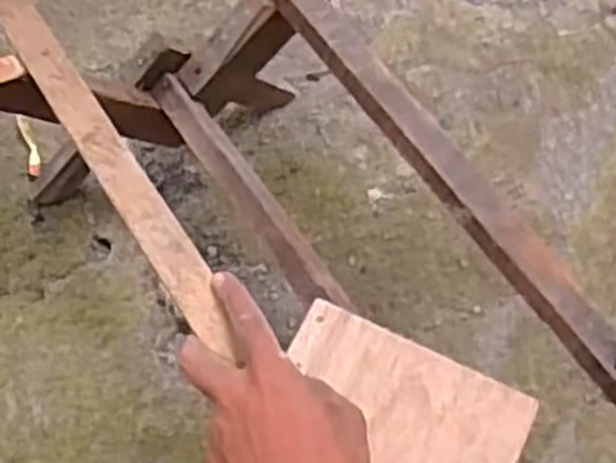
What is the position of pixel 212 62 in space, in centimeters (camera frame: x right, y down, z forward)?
(-7.6, -13.4, 72.5)

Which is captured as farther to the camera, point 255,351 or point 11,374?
point 11,374

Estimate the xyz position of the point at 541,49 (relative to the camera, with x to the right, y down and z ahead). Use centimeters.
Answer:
(22.3, -17.6, 94.7)

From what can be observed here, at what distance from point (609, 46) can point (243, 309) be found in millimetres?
587

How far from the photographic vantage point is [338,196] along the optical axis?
830 mm

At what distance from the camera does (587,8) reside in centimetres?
99.1

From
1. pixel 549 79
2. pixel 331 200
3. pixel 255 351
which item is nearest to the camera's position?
pixel 255 351

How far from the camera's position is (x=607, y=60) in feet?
3.117

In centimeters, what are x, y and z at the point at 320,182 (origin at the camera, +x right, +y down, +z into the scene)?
(0.9, -4.4, 83.7)

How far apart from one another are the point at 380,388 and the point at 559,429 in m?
0.223

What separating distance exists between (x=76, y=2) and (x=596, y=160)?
1.708 ft

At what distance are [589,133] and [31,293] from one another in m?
0.529

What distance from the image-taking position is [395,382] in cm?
58.5

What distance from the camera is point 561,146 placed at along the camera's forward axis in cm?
88.9

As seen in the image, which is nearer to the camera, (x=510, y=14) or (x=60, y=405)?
(x=60, y=405)

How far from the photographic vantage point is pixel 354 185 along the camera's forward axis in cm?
83.7

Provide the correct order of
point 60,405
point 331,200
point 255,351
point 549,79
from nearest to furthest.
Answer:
point 255,351 → point 60,405 → point 331,200 → point 549,79

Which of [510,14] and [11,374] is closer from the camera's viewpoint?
[11,374]

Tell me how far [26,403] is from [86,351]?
6.3cm

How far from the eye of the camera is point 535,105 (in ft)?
2.982

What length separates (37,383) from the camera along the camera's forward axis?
70.2 cm

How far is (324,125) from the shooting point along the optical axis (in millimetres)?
872

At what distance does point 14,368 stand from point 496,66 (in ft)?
1.772
